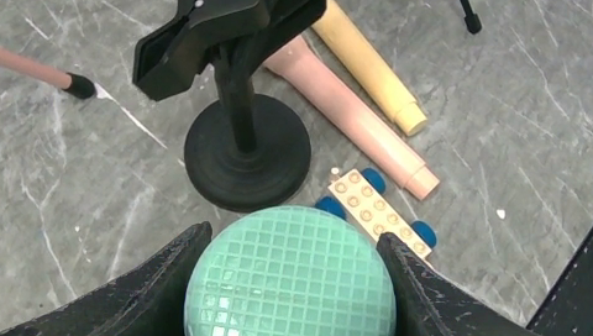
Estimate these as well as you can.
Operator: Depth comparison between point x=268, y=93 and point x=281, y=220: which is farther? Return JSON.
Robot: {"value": "point x=268, y=93"}
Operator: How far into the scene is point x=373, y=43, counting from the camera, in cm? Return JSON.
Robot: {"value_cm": 57.2}
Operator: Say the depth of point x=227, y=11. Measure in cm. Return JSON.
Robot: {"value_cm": 27.7}
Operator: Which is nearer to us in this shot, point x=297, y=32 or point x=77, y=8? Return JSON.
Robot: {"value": "point x=297, y=32"}
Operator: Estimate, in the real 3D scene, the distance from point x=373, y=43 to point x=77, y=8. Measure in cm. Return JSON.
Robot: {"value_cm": 30.7}
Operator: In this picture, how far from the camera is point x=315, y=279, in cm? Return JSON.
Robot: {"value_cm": 9.3}
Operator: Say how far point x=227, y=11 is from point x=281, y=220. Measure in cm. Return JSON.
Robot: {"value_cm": 20.2}
